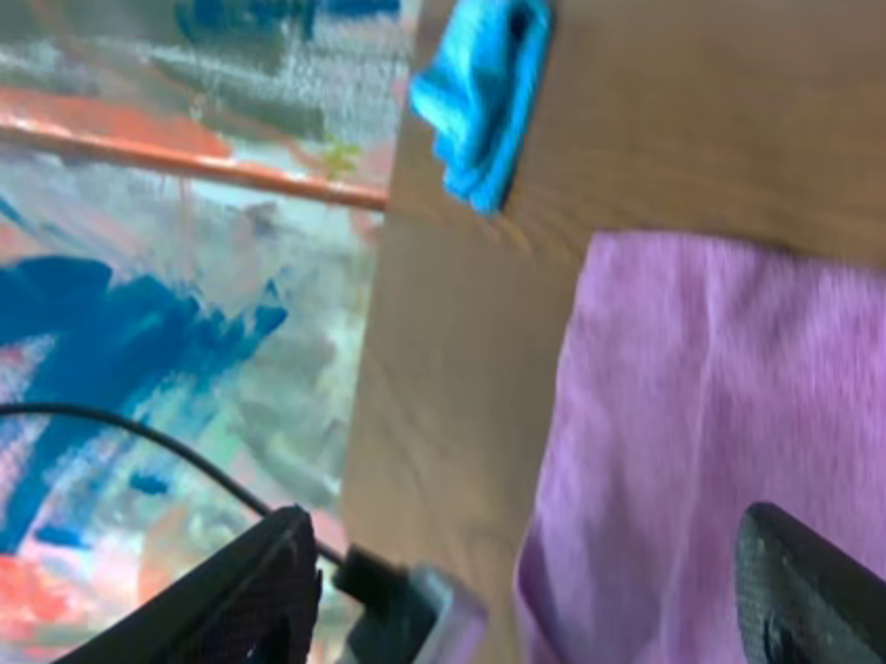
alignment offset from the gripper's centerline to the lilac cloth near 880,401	right by 10.7 cm and down by 3.7 cm
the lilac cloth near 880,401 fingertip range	15.1 cm
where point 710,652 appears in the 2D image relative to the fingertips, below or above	below
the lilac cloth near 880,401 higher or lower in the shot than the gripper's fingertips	higher
